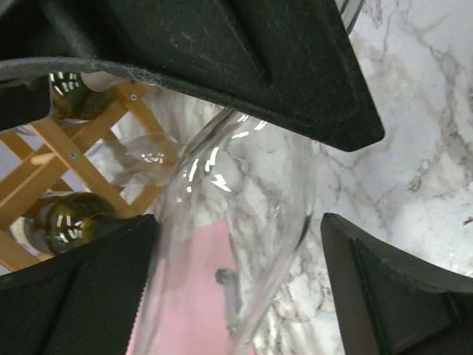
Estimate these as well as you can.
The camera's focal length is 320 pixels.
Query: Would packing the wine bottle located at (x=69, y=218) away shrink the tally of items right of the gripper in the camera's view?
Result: no
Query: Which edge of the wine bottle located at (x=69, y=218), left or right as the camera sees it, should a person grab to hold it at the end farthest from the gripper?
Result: left
